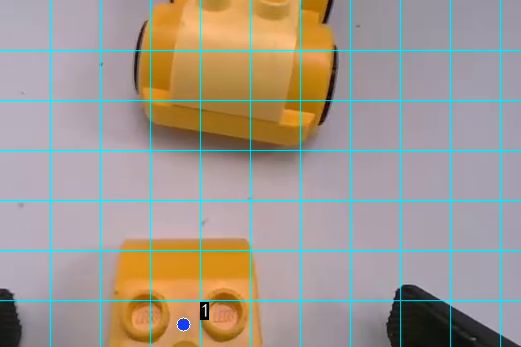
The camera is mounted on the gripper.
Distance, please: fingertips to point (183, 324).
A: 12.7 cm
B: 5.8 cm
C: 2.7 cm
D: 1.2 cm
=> D
